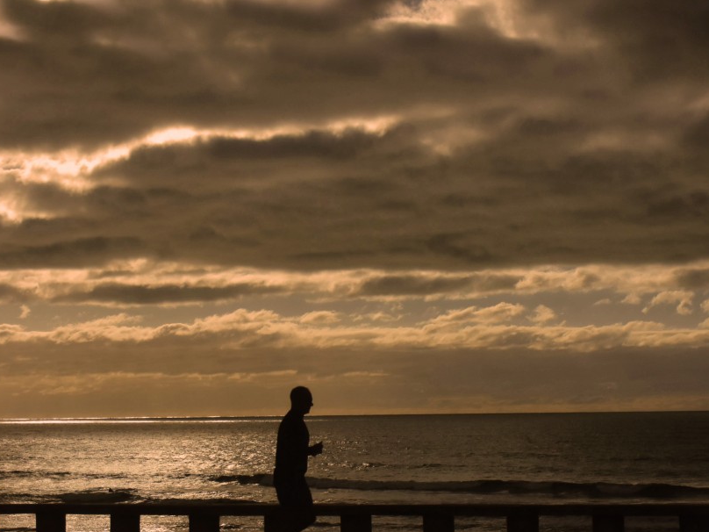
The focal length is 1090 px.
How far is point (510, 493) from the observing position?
5623 cm

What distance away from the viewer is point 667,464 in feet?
250

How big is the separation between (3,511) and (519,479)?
181 feet

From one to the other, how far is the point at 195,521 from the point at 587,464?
68.6 metres

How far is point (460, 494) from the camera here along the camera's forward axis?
5566 centimetres

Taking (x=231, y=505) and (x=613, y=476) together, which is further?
(x=613, y=476)

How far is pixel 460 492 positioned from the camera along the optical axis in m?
56.6

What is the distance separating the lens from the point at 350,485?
60.9m

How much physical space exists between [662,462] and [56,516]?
235ft

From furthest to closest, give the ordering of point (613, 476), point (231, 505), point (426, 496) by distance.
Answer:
point (613, 476)
point (426, 496)
point (231, 505)

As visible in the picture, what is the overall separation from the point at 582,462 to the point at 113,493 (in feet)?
122

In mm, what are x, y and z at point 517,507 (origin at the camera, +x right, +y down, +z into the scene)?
(1720, 2564, 11627)

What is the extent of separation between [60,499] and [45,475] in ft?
72.7

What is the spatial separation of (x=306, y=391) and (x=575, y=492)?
48.4m

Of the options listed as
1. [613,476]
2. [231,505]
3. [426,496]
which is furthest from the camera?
[613,476]

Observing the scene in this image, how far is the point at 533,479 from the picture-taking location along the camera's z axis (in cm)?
6512

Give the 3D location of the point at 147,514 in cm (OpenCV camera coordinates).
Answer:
(-228, 274, 1187)

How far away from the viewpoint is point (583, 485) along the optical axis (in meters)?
58.3

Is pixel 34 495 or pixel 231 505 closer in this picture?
pixel 231 505

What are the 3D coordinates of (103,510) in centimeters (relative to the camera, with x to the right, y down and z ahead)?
(-288, 281, 1234)

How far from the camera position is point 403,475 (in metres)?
70.8

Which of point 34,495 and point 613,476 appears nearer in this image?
point 34,495

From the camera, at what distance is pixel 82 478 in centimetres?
7137
